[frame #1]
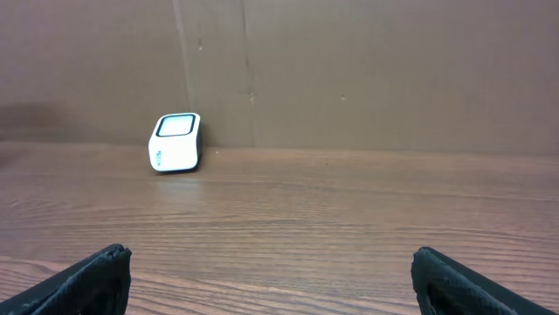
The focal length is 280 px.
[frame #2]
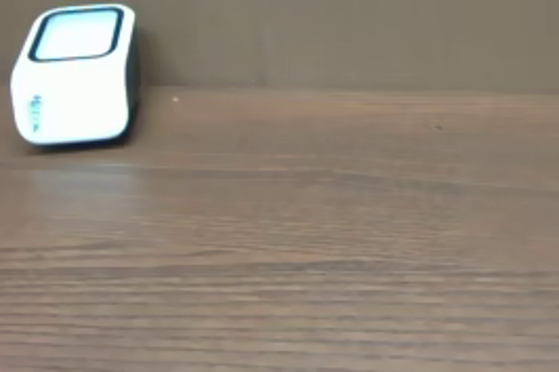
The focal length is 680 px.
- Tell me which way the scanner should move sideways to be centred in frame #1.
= right
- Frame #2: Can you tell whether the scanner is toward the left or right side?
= left
